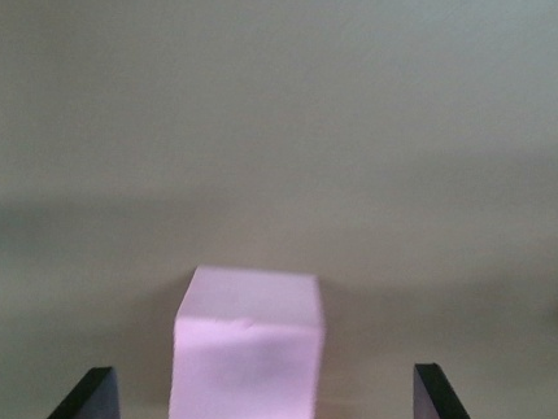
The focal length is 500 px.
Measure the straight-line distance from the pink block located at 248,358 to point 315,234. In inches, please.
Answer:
3.2
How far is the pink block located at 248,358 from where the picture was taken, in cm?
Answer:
20.3
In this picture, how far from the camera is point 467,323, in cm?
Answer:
27.3
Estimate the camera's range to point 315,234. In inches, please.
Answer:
10.3
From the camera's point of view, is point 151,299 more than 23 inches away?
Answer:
No
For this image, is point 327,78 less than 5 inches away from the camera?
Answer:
No
